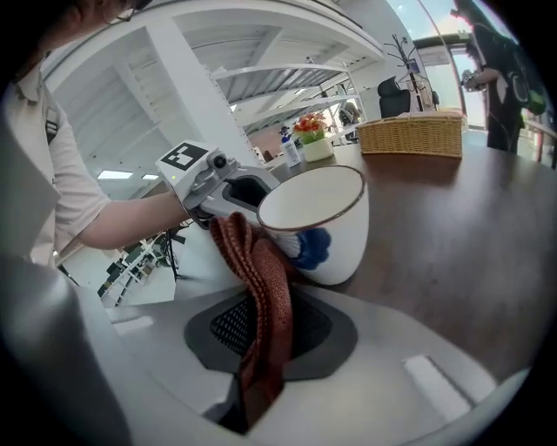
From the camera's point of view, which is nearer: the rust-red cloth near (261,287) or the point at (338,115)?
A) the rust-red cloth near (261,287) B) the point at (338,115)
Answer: A
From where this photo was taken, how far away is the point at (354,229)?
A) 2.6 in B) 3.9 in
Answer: A
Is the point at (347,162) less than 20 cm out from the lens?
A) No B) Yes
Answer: A
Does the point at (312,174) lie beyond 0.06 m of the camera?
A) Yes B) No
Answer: A
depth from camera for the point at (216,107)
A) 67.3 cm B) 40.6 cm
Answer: A
